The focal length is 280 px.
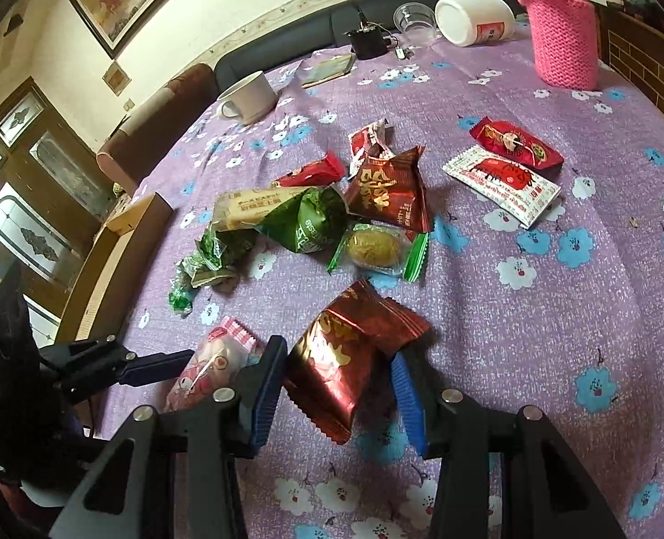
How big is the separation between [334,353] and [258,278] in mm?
105

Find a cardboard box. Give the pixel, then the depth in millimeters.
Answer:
(125,227), 373 millimeters

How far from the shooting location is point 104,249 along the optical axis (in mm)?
371

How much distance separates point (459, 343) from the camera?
0.111 metres

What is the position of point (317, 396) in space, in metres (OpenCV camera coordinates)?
(-0.006, 0.047, 0.097)

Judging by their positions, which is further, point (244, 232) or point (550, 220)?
point (244, 232)

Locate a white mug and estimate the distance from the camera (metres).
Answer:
[250, 96], 0.342 metres

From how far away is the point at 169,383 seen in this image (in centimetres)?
16.9

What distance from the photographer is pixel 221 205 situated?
183 millimetres

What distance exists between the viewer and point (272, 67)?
3.969 feet

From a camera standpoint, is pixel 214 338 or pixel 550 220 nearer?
pixel 550 220

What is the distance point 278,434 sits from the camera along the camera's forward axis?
12.2cm

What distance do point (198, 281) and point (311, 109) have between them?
24.1 cm

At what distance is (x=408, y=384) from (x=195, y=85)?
1944 mm

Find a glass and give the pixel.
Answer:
(411,17)

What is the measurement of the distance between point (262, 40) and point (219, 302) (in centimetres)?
163.9

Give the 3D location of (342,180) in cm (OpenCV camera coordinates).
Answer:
(0.8, -6.6, 19.9)

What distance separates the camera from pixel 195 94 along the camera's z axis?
134.4 cm

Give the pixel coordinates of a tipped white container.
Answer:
(470, 14)

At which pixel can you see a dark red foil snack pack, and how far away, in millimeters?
[339, 368], 96 millimeters

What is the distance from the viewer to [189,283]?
0.205m

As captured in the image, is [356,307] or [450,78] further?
[450,78]

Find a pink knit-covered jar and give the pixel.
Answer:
(561, 37)
